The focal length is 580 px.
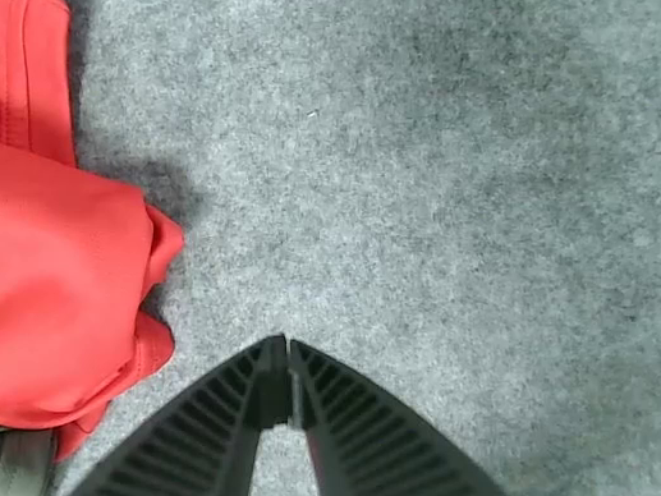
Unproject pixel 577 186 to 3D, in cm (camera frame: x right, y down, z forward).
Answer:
(9.1, -2.3, 21.8)

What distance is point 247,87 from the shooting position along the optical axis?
0.666 ft

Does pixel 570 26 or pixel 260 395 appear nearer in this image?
pixel 260 395

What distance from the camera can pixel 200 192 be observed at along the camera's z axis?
21.6cm

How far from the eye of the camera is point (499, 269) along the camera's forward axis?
228 millimetres

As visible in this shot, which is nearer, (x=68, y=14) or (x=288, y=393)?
(x=288, y=393)

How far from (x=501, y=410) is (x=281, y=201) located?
0.126 meters

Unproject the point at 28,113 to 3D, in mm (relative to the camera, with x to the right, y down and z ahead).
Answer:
(-106, -47, 201)

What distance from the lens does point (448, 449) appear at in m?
0.093

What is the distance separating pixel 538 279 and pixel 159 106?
15.7cm

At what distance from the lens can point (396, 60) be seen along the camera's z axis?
0.201m

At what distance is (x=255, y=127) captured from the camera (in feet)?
0.681

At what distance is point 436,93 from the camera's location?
20.5cm

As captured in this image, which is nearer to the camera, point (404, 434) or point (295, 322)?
point (404, 434)

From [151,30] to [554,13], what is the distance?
13.5 cm

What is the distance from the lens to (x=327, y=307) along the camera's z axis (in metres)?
0.232

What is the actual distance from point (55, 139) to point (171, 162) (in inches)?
1.61
